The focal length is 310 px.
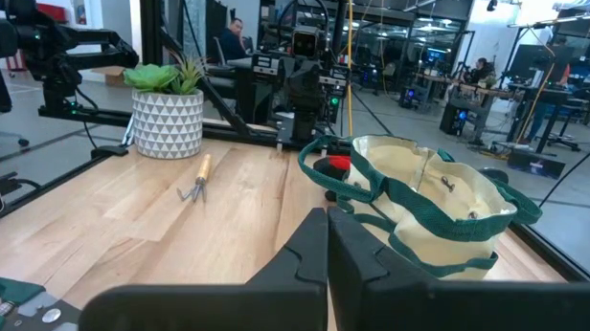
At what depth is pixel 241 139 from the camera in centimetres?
75.4

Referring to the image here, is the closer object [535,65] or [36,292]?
[36,292]

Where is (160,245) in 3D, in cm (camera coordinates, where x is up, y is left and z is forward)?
(-9.4, 15.8, 36.2)

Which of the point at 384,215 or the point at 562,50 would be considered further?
the point at 562,50

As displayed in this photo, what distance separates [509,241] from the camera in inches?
18.71

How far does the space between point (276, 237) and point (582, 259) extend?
2.669 m

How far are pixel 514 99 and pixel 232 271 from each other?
518.6 centimetres

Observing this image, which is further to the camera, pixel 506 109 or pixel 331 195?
pixel 506 109

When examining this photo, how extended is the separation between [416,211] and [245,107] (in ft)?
3.507

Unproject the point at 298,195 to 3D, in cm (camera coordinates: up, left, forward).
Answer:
(-5.1, -0.6, 52.9)

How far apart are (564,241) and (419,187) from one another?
271.5 centimetres

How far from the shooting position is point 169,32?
0.690 metres

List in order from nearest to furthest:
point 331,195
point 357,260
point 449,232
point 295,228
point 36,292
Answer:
1. point 357,260
2. point 449,232
3. point 36,292
4. point 295,228
5. point 331,195

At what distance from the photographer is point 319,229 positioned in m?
0.084

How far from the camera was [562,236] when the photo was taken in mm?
2367

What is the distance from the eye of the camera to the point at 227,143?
73.4cm

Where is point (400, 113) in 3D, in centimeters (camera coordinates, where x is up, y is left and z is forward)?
(101.7, -206.7, 602.2)

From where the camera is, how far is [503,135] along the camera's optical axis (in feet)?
15.779

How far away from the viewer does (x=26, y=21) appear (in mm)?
634

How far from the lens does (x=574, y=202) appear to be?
304.4 centimetres

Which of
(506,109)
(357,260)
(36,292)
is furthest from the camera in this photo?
(506,109)

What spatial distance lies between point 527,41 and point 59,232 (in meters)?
6.085

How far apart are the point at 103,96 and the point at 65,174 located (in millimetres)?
4475
